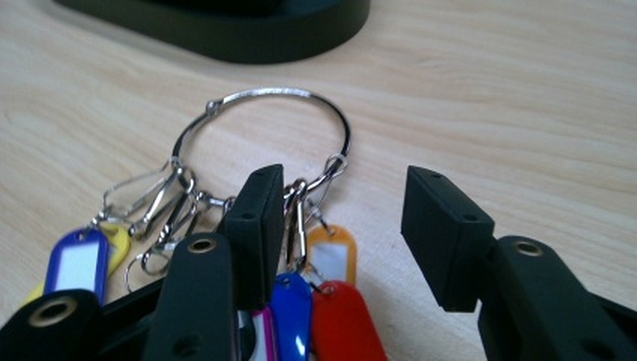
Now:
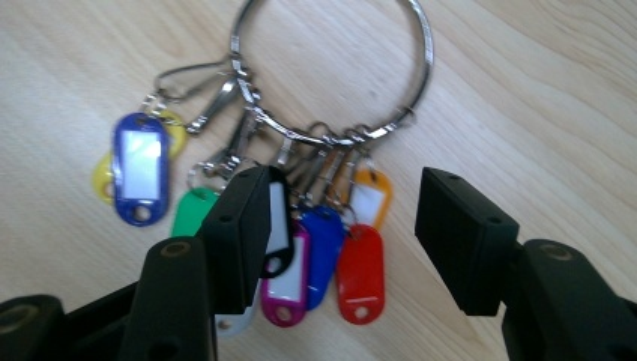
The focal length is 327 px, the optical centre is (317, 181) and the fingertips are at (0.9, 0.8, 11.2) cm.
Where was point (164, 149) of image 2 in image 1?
[104, 257]
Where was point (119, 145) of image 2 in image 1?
[55, 263]
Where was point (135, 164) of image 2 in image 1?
[70, 279]
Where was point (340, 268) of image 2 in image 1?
[318, 337]
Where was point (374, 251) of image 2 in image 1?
[356, 307]
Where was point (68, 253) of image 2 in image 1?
out of view
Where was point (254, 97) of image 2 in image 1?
[191, 182]
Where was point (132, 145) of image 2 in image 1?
[69, 261]
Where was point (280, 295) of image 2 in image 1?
out of view
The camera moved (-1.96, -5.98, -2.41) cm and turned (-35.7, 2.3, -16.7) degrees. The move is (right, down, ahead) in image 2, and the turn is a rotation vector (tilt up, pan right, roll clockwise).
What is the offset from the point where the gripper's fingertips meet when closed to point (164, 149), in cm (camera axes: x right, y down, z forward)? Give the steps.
Same point in image 1: (104, 257)
Lens distortion: small
Corrected for the turn = (104, 257) rotated by (35.7, -2.3, 16.7) degrees = (75, -34)
Disparity in y = -34 − 149 = -183 px
Pixels from centre = -34 − 181 = -215 px
Depth = (focal length × move down − pixels from centre × move ahead) / disparity = (327 × (-5.98) − (-215) × (-2.41)) / (-183) = (-1955.46 − 518.15) / (-183) = -2473.61 / (-183) = 13.5 cm
Right of the camera = (x − centre x) × depth / focal length = (164 − 317) × 13.5 / 327 = -6.3 cm
Down from the camera = (y − centre y) × depth / focal length = (149 − 181) × 13.5 / 327 = -1.3 cm
Offset = (right, down, depth) − fingertips = (-6.3, -1.3, 13.5) − (0.9, 0.8, 11.2) = (-7.2, -2.1, 2.3) cm
Between the fingers? no
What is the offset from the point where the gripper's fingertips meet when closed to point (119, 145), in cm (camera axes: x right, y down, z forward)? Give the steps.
Same point in image 1: (55, 263)
Lens distortion: small
Corrected for the turn = (55, 263) rotated by (35.7, -2.3, 16.7) degrees = (16, -45)
Disparity in y = -45 − 145 = -190 px
Pixels from centre = -45 − 181 = -226 px
Depth = (focal length × move down − pixels from centre × move ahead) / disparity = (327 × (-5.98) − (-226) × (-2.41)) / (-190) = (-1955.46 − 544.66) / (-190) = -2500.12 / (-190) = 13.2 cm
Right of the camera = (x − centre x) × depth / focal length = (119 − 317) × 13.2 / 327 = -8.0 cm
Down from the camera = (y − centre y) × depth / focal length = (145 − 181) × 13.2 / 327 = -1.5 cm
Offset = (right, down, depth) − fingertips = (-8.0, -1.5, 13.2) − (0.9, 0.8, 11.2) = (-8.9, -2.3, 2.0) cm
Between the fingers? no
